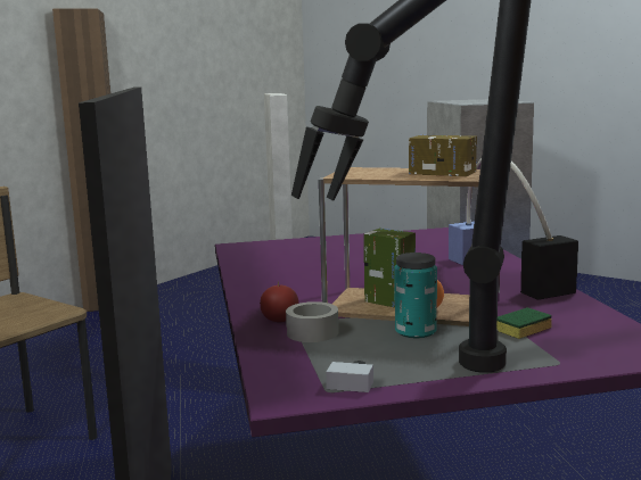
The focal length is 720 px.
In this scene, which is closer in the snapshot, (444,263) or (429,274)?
(429,274)

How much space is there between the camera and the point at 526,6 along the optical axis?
3.613ft

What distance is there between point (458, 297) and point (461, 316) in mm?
129

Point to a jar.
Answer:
(416, 295)

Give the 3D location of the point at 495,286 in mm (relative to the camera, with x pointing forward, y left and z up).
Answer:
(1220, -297, -78)

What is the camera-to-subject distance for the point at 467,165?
144.5cm

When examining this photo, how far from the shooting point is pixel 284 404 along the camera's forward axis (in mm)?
1147

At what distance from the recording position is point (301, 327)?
139.8 centimetres

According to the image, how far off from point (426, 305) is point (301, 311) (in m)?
0.258

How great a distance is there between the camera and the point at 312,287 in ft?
5.763

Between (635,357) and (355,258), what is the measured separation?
0.880 meters

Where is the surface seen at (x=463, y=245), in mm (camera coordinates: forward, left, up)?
(1889, -376, -14)

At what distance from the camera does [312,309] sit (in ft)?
4.853

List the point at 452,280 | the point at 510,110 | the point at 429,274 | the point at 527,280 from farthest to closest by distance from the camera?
the point at 452,280, the point at 527,280, the point at 429,274, the point at 510,110

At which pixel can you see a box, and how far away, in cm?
[443,155], 146.3 cm

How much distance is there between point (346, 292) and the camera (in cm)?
166.8

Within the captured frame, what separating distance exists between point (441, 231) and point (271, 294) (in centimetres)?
95.8

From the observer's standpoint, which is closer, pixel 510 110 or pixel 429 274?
pixel 510 110

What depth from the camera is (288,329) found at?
142.5cm
